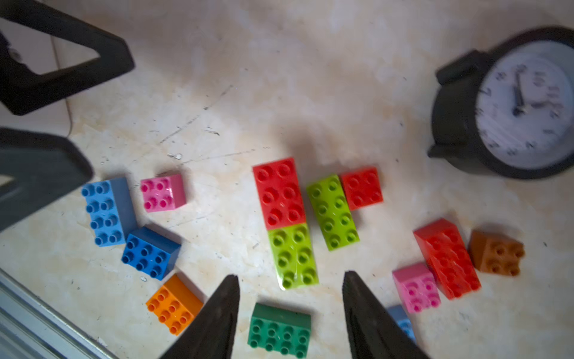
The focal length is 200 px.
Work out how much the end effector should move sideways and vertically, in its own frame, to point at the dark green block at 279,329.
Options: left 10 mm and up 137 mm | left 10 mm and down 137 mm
left 10 mm and down 137 mm

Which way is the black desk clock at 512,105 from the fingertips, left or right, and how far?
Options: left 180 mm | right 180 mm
right 180 mm

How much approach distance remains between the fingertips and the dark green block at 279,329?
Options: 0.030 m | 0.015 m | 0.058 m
0.058 m

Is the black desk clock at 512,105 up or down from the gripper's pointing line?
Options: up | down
up

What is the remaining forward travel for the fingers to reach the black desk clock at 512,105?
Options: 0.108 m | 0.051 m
0.108 m

